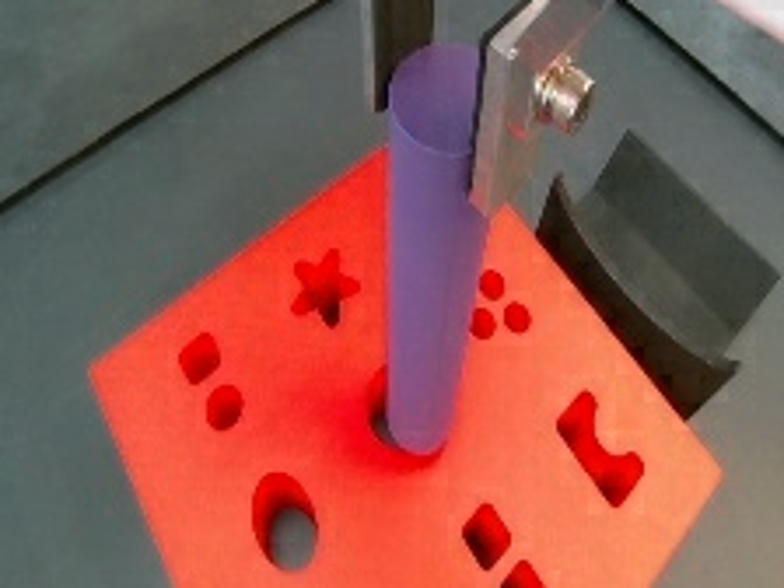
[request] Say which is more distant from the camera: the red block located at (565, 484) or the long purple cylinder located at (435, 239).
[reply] The red block
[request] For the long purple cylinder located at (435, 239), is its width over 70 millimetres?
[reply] Nope
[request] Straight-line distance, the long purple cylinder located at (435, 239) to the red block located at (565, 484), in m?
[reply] 0.142 metres
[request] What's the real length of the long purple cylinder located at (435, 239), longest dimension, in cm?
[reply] 15.0 centimetres
